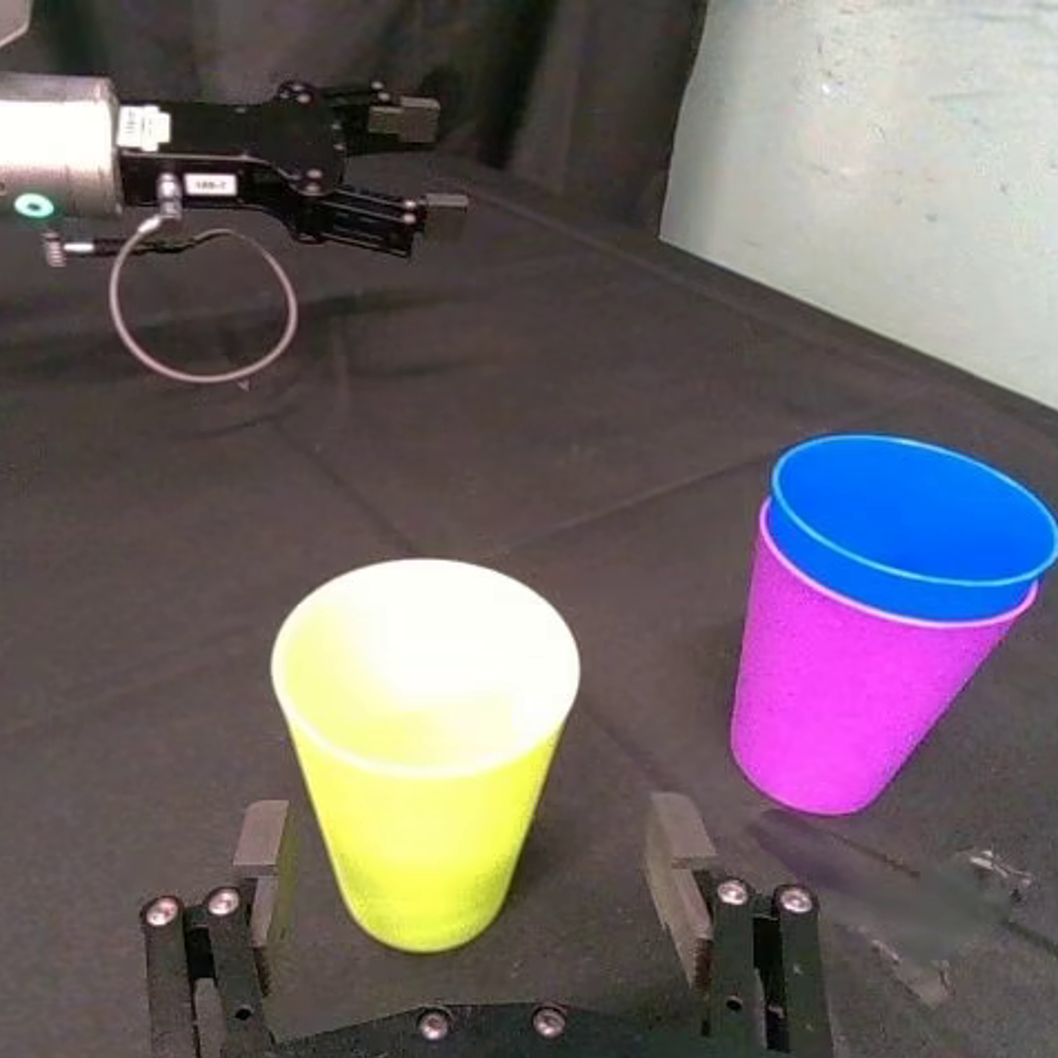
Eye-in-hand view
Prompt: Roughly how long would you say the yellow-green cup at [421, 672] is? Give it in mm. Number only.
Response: 88

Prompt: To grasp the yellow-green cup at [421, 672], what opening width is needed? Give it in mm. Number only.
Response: 55

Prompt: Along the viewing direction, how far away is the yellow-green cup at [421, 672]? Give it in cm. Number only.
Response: 21.5

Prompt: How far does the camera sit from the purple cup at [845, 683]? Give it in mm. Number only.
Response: 211

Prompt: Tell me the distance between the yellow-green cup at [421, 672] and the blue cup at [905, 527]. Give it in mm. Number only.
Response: 141

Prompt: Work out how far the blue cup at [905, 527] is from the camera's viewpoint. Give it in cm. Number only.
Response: 24.1

